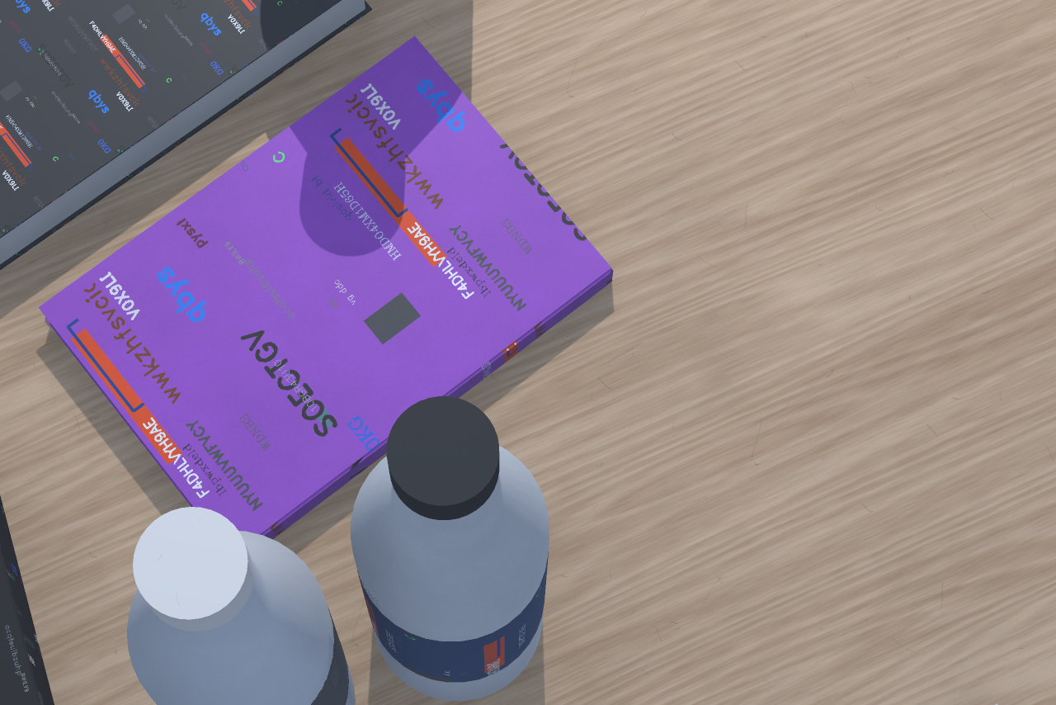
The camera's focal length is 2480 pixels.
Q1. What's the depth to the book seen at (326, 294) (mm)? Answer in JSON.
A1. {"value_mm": 899}

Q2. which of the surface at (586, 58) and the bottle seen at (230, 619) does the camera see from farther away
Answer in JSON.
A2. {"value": "surface at (586, 58)"}

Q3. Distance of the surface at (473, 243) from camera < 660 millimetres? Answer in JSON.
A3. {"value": false}

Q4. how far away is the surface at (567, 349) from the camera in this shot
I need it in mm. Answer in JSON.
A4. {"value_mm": 909}

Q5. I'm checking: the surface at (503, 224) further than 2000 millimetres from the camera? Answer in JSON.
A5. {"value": false}

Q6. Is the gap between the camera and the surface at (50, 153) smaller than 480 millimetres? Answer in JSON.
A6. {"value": false}

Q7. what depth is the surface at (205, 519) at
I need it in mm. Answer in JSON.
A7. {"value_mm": 652}

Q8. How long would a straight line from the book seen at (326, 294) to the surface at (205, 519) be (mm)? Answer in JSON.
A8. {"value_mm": 256}

